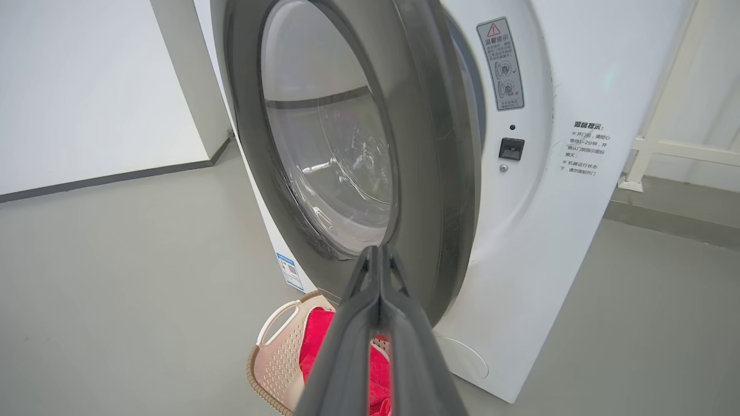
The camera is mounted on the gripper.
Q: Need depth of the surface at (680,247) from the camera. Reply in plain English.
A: Seen from the camera, the surface at (680,247) lies at a depth of 776 millimeters.
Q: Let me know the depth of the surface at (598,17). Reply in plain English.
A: The z-distance from the camera to the surface at (598,17) is 206 millimeters.
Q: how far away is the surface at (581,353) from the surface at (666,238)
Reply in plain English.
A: The real-world distance between the surface at (666,238) and the surface at (581,353) is approximately 568 millimeters.
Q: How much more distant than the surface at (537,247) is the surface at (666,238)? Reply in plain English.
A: The depth gap between the surface at (537,247) and the farther surface at (666,238) is 477 millimeters.
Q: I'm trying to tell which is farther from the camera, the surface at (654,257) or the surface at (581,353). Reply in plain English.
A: From the camera's viewpoint, the farther of the surface at (654,257) and the surface at (581,353) is the surface at (654,257).
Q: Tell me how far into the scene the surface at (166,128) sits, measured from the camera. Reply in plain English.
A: The distance from the camera to the surface at (166,128) is 1472 millimeters.
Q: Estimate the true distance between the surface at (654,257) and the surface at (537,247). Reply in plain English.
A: Taking depth into account, the surface at (654,257) and the surface at (537,247) are 735 millimeters apart.
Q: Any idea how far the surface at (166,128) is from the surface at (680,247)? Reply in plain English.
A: The surface at (166,128) and the surface at (680,247) are 2176 millimeters apart.
